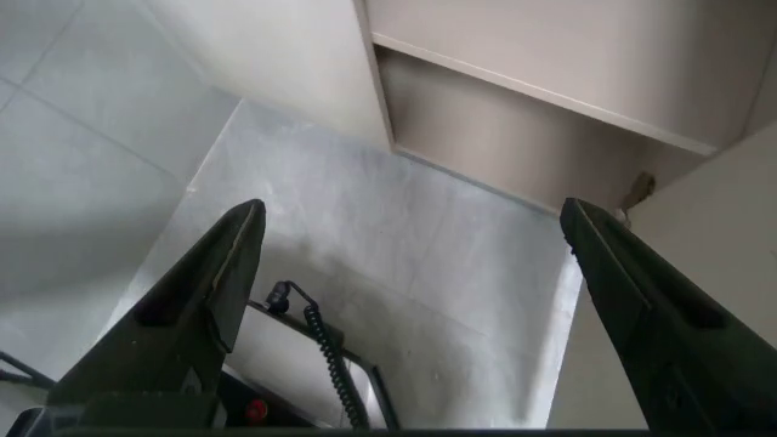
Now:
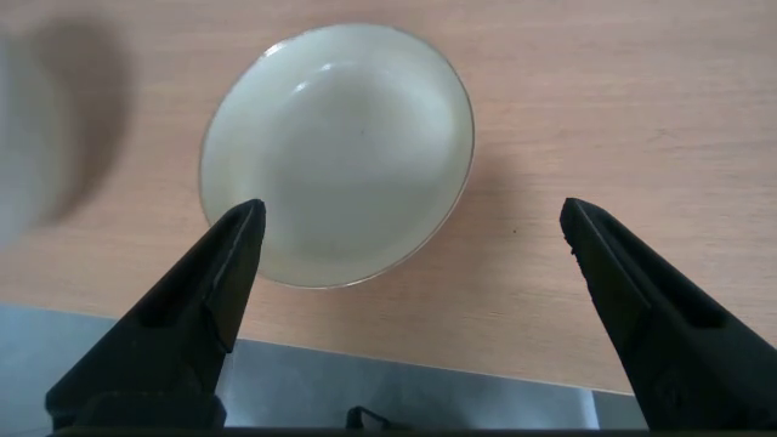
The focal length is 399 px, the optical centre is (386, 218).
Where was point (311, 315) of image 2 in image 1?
out of view
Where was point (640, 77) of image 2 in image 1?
out of view
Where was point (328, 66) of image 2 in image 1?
out of view
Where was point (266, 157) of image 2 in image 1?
out of view
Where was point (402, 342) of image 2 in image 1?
out of view
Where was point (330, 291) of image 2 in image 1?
out of view
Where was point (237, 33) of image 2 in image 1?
out of view
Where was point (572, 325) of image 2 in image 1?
out of view
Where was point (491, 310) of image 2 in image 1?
out of view
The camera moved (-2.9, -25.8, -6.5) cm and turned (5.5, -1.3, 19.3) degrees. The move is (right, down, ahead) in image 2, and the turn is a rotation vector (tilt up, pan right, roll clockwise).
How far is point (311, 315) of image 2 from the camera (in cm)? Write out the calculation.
Same point in image 1: out of view, so can't triangulate
Depth ≈ 21.8 cm
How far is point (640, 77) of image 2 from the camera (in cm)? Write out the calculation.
Same point in image 1: out of view, so can't triangulate
Depth ≈ 20.3 cm
